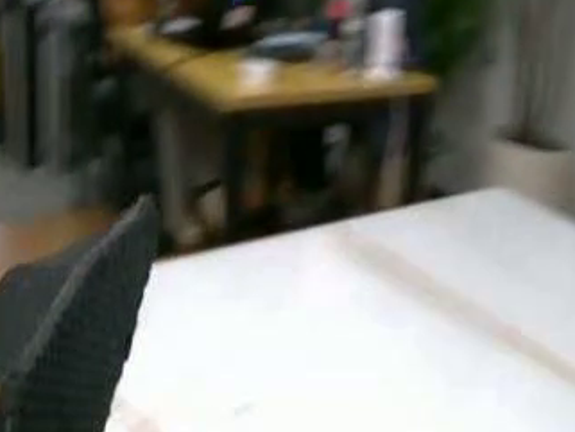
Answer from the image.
more remote of the point at (31, 196) and the point at (556, 106): the point at (31, 196)
distance from the point at (90, 178) to the point at (377, 311): 8.7 feet
distance from camera to the point at (51, 38): 9.9 feet
3D distance between the point at (305, 51) and the point at (276, 178): 2.3 feet
dist the point at (556, 106) to the point at (31, 196): 8.3 feet
the point at (276, 178) distance from viewpoint: 8.5 feet
